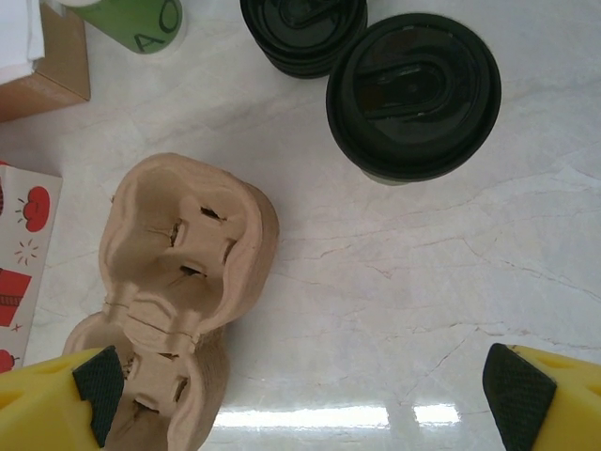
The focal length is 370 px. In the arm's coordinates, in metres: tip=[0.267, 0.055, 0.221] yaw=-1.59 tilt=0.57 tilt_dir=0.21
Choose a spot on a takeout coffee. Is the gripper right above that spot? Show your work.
Takeout coffee: pixel (413, 94)
Where the gripper would land: (337, 293)
Gap right in the image ≈ 0.044 m
Gap up in the image ≈ 0.107 m
Image right, in the arm's axes = (cos(yaw), sin(yaw)) = (cos(-1.59), sin(-1.59)) = (-0.019, -1.000)
Image up, in the arm's axes = (-sin(yaw), cos(yaw)) = (1.000, -0.019)
Move = gap right · image right + gap up · image up = 0.044 · (-0.019, -1.000) + 0.107 · (1.000, -0.019) = (0.106, -0.046) m
New position = tip + move = (0.267, 0.055) + (0.106, -0.046) = (0.373, 0.009) m
Distance to move = √(0.106² + (-0.046)²) = 0.116 m
Lined up (within 0.02 m)? 0.116 ≥ 0.02, so no
